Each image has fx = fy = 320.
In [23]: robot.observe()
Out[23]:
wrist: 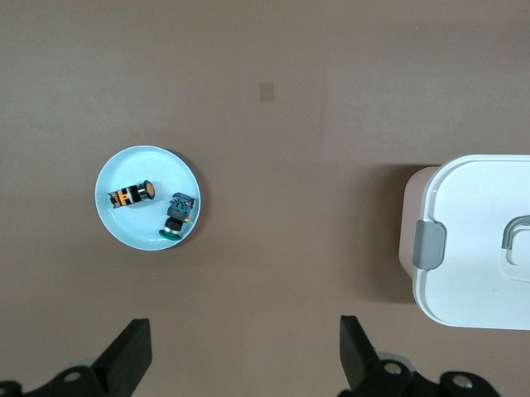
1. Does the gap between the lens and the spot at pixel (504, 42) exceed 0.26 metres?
yes
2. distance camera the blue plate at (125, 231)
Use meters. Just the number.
0.577
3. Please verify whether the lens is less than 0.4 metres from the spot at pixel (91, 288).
no
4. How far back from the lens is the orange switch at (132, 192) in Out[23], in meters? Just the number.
0.534
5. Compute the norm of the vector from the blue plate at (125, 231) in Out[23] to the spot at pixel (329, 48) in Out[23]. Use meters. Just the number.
0.475
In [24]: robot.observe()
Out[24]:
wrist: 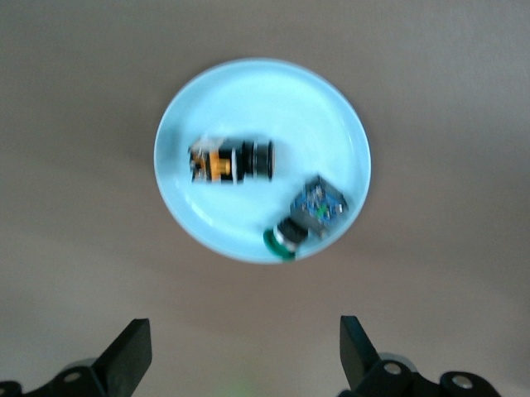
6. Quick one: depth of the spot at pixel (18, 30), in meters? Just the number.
0.252
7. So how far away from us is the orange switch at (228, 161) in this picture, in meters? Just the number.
0.251
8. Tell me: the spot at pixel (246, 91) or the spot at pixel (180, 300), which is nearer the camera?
spot at pixel (246, 91)
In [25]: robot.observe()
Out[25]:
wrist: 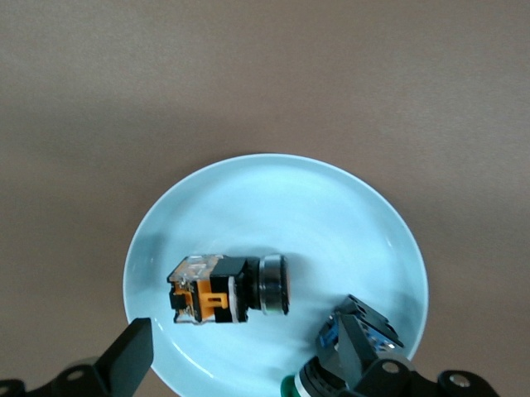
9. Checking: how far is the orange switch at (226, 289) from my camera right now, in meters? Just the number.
0.174
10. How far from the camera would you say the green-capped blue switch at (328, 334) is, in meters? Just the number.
0.198
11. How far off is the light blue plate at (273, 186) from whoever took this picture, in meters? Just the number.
0.195
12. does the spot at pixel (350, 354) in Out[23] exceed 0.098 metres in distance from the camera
yes
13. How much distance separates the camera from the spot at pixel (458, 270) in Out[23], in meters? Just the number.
0.424
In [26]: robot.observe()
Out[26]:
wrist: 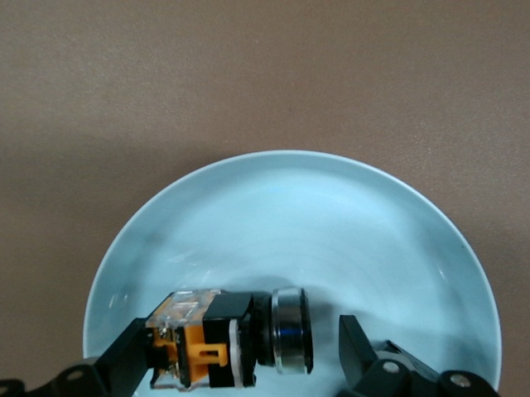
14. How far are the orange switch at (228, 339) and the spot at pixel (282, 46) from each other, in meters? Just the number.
0.128
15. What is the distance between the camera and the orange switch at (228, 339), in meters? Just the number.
0.122
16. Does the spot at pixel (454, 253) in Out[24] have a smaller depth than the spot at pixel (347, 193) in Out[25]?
no
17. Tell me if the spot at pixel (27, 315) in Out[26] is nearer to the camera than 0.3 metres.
yes
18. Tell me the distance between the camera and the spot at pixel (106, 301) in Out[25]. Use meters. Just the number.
0.225
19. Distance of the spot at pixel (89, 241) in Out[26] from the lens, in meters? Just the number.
0.161
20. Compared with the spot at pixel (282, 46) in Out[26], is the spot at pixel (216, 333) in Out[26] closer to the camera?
yes
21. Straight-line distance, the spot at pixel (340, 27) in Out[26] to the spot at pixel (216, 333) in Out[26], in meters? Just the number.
0.141
